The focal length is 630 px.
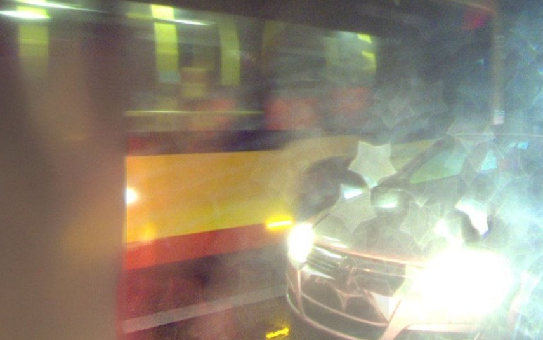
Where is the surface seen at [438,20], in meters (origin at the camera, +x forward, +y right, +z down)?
(7.42, 2.03, -1.74)

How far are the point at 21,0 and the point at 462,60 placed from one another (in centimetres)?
520

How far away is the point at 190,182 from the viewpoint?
518 centimetres

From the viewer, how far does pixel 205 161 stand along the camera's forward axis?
5.26 metres

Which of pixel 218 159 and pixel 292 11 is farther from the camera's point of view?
pixel 292 11

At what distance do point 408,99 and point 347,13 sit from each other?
5.28 feet

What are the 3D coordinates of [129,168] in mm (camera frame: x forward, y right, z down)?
(4819, -1062, -15)

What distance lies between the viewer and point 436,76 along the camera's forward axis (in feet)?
24.0

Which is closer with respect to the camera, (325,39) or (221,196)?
(221,196)

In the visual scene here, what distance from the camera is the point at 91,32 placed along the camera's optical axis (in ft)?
17.4

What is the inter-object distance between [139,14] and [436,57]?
3.53 m

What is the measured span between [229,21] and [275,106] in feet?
7.76

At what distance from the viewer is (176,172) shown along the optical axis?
5.10 meters

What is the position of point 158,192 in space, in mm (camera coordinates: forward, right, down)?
(4998, -872, 164)

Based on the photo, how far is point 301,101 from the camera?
21.4 feet

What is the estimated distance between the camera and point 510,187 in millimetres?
4758

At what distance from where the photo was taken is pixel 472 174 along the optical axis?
5561mm

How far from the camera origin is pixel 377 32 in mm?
6578

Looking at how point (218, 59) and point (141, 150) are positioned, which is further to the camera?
point (218, 59)

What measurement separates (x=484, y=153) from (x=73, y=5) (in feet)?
12.2

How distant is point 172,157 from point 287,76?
1.31 meters

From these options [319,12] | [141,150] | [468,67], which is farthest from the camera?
[468,67]

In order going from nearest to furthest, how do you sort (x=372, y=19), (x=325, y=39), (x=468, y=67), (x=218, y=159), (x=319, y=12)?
1. (x=218, y=159)
2. (x=319, y=12)
3. (x=372, y=19)
4. (x=468, y=67)
5. (x=325, y=39)
